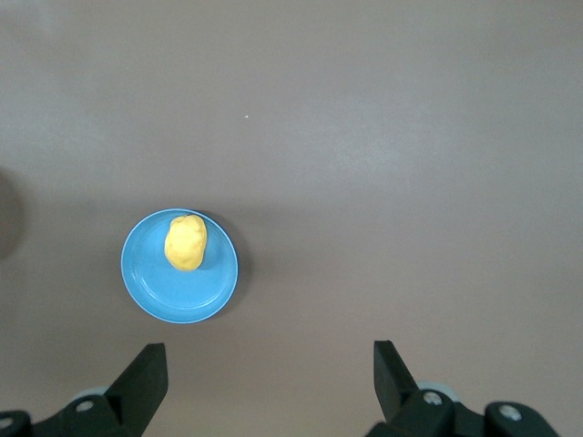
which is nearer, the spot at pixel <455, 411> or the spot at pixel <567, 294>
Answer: the spot at pixel <455, 411>
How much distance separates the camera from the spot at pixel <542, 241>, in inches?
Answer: around 23.1 inches
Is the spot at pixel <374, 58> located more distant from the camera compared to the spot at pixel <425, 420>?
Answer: yep
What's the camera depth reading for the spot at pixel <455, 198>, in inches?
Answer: around 22.9 inches
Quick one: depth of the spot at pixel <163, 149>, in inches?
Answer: around 23.1 inches
